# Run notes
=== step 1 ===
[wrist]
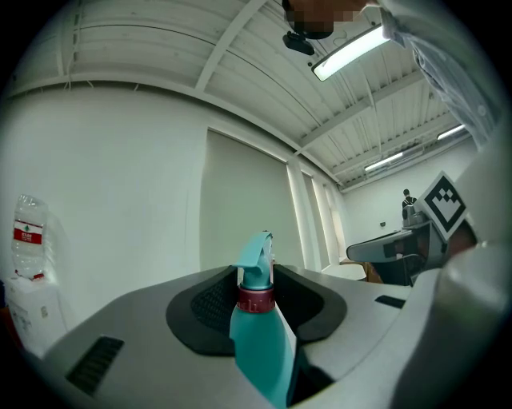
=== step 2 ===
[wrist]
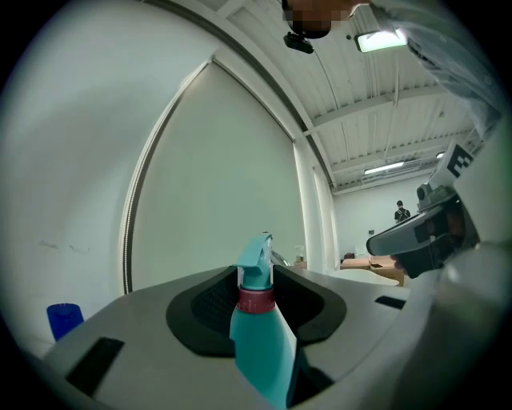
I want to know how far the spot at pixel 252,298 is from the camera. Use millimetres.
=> The z-distance from the camera to the spot at pixel 252,298 is 79mm.
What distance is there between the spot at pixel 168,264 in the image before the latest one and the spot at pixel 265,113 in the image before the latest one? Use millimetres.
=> The direct distance between the spot at pixel 168,264 in the image before the latest one and the spot at pixel 265,113 in the image before the latest one works out to 2091mm.
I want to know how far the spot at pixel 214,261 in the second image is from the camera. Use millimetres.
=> The spot at pixel 214,261 in the second image lies at roughly 438mm from the camera.
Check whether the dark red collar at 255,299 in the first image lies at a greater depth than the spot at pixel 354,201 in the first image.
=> no
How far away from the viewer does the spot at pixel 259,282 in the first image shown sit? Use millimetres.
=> The estimated depth of the spot at pixel 259,282 in the first image shown from the camera is 93mm.
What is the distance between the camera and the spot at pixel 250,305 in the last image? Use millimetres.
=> Looking through the camera, the spot at pixel 250,305 in the last image is about 77mm away.
